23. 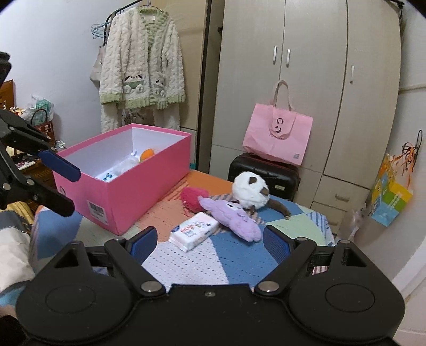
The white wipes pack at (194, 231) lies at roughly 32 cm from the camera.
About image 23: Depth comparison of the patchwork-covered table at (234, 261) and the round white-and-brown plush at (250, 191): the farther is the round white-and-brown plush.
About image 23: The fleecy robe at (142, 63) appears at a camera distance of 92 cm.
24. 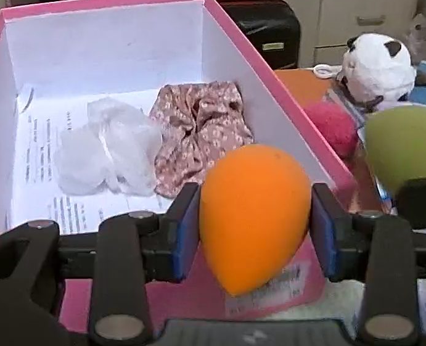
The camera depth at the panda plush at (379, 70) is 43 cm.
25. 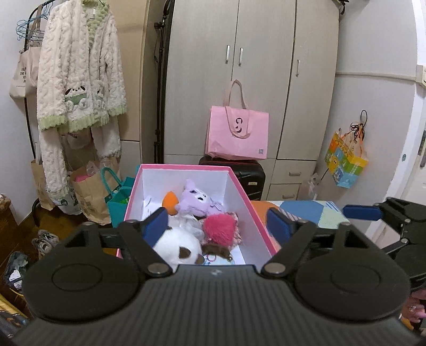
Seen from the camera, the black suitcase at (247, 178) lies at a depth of 101 cm.
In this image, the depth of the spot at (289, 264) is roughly 6 cm.
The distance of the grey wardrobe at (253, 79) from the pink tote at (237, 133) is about 32 cm.
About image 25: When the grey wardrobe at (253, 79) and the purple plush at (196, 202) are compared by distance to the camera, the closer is the purple plush.
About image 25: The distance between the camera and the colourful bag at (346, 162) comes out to 86 cm.
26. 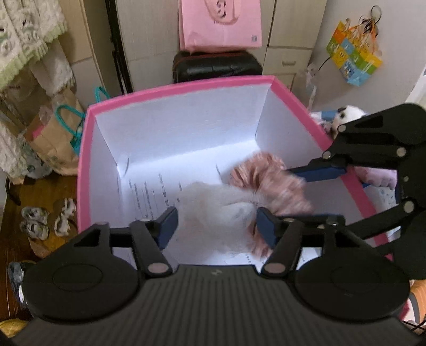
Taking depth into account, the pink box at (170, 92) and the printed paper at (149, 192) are 12 cm apart.
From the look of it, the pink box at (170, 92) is 19 cm from the camera.
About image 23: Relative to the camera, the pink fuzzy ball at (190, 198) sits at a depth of 39 cm.
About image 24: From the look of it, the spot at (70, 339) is 6 cm from the camera.
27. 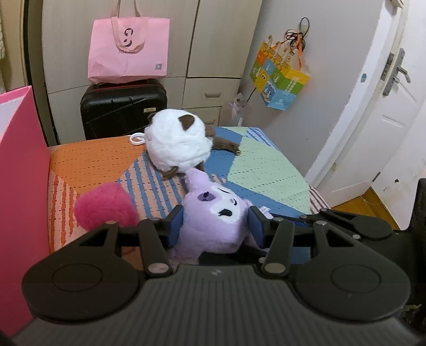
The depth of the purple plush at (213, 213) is 14 cm.
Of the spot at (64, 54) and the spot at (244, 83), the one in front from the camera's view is the spot at (64, 54).
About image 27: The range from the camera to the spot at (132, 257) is 16 cm.
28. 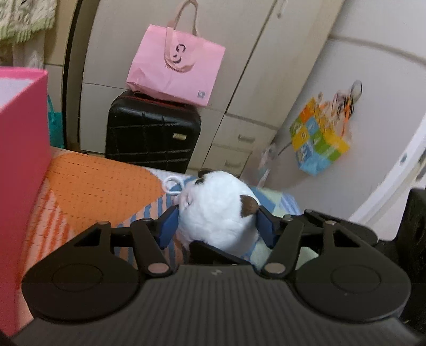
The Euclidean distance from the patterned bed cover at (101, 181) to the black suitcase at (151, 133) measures 51 cm.
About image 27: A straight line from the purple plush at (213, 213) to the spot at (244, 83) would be 110 cm long.
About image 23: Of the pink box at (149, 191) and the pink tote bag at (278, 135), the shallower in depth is the pink box.
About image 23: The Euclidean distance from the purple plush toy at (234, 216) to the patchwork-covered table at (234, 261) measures 7 cm.
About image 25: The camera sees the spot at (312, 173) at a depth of 135 cm.
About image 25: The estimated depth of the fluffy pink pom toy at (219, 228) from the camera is 34 cm.
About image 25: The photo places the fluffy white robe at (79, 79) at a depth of 65 cm.
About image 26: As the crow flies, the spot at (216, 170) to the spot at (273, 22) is 92 cm.
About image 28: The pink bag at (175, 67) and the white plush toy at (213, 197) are 64 cm apart.
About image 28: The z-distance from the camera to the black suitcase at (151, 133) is 68 cm.
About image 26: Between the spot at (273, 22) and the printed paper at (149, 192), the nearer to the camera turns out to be the printed paper at (149, 192).
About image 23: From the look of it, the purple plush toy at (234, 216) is 33 cm from the camera.
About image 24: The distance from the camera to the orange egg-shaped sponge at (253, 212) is 14 cm.
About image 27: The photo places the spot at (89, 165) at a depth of 22 cm.
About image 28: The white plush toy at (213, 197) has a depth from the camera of 15 cm.
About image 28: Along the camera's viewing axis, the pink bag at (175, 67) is 65 cm out.
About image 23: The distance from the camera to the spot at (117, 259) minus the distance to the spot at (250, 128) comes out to -91 cm.
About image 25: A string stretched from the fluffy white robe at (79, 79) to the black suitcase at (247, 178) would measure 94 cm.
